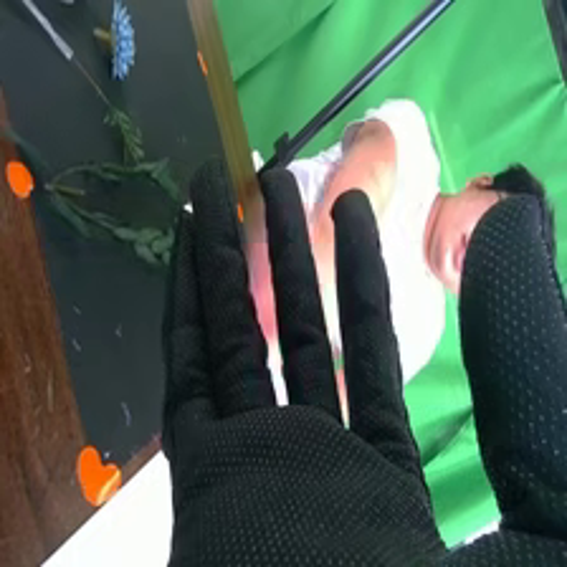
1. Would you say the point at column 456, row 29 lies more than 200 centimetres from where the camera is? Yes or no?
No
2. What's the distance from my viewpoint to the point at column 115, row 292?
The depth is 21 centimetres.
3. Does the point at column 6, row 249 lie beyond 6 centimetres of the camera? Yes or no?
Yes
4. Compute the depth of the point at column 54, row 226 in camera coordinates.
The point at column 54, row 226 sits about 18 centimetres away.
5. does the point at column 148, row 360 exceed 30 centimetres in distance from the camera
Yes or no?
No
